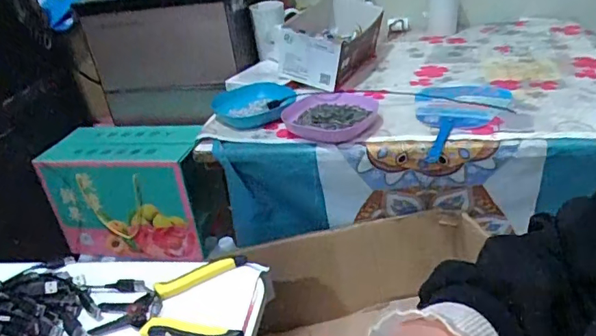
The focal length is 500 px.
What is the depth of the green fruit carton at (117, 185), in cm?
107.9
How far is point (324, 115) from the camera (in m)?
0.79
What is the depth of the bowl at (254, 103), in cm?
87.6
